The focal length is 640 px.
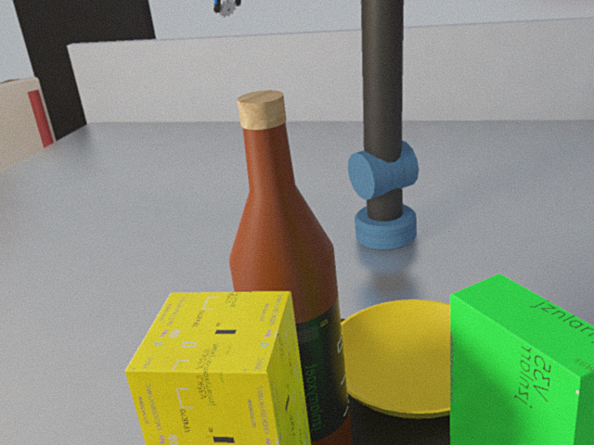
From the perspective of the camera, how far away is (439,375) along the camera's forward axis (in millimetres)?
598

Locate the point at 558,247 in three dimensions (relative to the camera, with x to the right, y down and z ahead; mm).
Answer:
(322, 30, 794)

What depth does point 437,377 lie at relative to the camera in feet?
1.95

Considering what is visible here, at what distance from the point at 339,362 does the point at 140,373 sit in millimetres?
201

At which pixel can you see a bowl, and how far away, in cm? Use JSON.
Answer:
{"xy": [400, 358], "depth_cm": 62.6}

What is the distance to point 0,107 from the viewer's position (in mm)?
1546

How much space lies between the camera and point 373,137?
78.0 centimetres

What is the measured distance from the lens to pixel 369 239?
0.83 m

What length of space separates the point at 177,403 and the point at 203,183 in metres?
0.81

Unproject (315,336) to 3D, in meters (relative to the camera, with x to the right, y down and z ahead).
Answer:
(0.013, 0.081, 0.454)

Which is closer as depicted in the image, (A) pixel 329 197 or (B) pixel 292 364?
(B) pixel 292 364

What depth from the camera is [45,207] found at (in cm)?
108.9

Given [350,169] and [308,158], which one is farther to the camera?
[308,158]

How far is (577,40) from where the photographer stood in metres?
1.14

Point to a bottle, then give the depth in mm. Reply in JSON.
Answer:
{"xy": [291, 262], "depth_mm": 429}

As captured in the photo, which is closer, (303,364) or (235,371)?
(235,371)

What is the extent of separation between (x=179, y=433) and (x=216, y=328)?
0.185ft

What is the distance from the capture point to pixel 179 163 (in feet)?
3.98

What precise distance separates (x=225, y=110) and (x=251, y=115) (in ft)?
3.40
